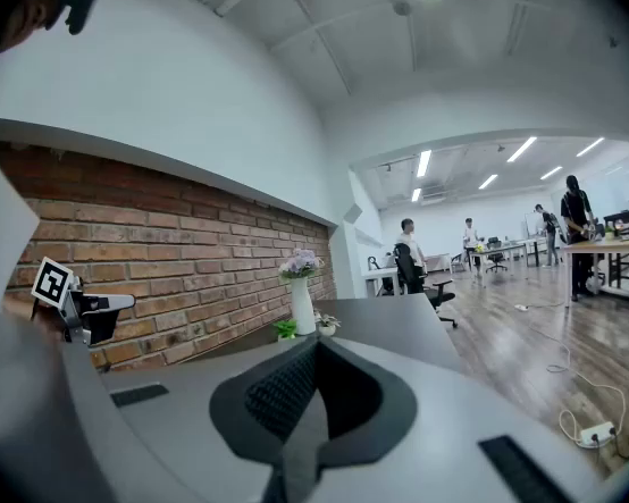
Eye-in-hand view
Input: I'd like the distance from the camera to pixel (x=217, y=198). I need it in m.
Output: 0.72
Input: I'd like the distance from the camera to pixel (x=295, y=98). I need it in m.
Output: 1.36
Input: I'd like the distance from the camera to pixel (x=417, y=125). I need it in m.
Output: 1.45
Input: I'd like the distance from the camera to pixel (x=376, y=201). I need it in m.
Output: 5.15
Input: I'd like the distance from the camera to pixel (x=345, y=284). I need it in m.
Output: 1.71
